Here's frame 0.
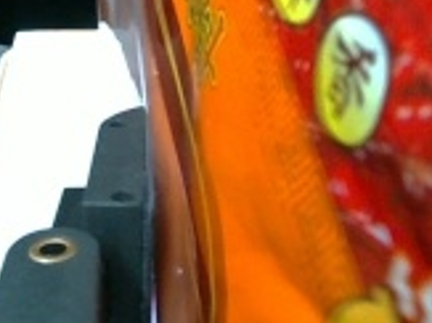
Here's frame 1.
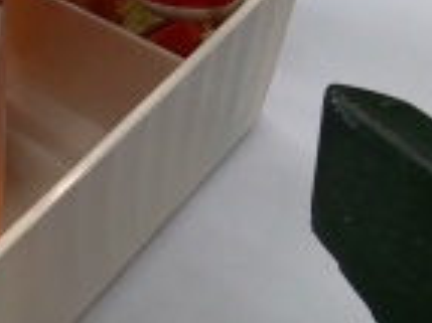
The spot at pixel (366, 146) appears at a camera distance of 9.1 centimetres.
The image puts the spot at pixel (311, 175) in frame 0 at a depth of 6.3 centimetres.
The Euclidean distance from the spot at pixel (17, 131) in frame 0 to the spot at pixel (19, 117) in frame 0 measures 1.3 centimetres.
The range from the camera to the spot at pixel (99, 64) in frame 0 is 43.1 centimetres.
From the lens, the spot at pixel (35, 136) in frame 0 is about 36.9 centimetres away.
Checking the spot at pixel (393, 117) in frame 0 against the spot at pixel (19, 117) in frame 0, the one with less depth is the spot at pixel (393, 117) in frame 0.
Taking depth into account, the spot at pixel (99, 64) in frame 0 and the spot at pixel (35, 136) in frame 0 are 8.9 centimetres apart.
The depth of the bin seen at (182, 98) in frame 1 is 18.5 centimetres.
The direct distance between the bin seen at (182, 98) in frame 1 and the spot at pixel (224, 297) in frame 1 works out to 8.5 centimetres.
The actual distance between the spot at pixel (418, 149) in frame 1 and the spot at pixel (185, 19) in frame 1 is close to 13.9 centimetres.
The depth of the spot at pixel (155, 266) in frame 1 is 24.3 centimetres.
